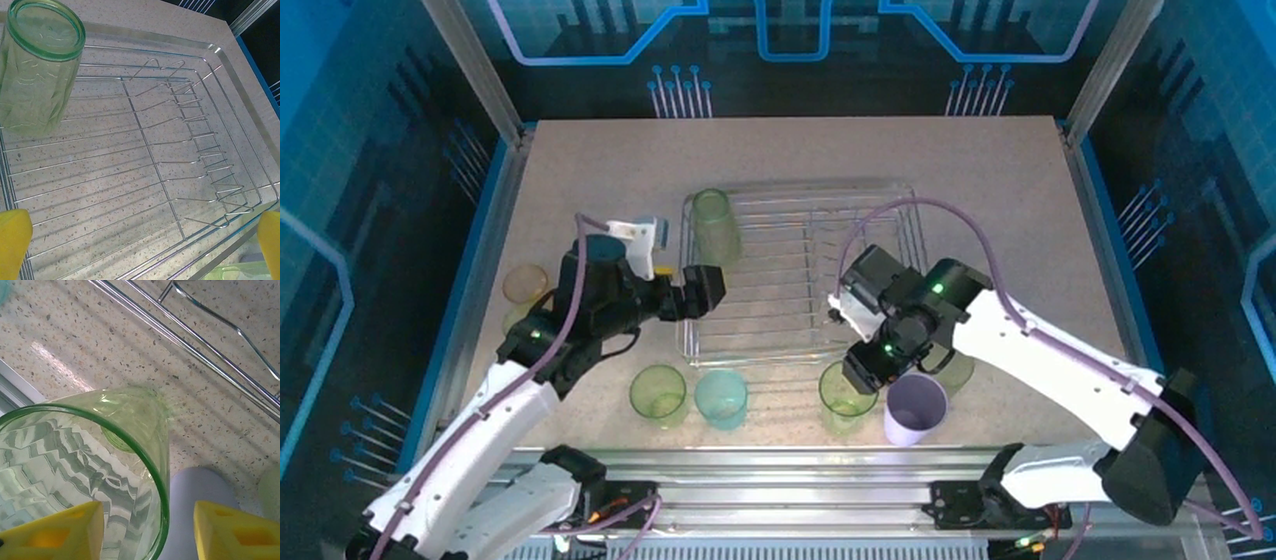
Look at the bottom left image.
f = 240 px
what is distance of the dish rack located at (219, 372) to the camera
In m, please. around 0.202 metres
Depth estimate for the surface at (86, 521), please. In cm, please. around 7.3 centimetres
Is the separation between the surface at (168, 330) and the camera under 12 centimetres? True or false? false
